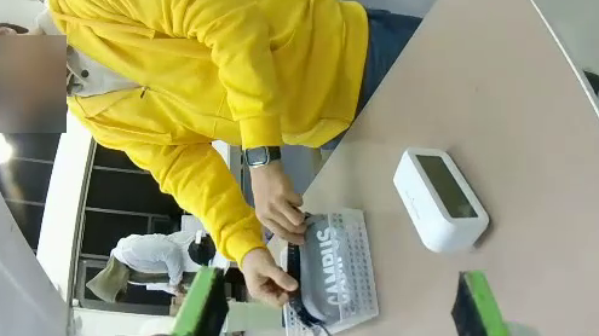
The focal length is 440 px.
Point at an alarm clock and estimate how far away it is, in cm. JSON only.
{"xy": [449, 216], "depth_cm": 48.5}
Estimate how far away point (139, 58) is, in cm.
79.5
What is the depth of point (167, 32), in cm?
76.4
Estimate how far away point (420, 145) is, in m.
0.731
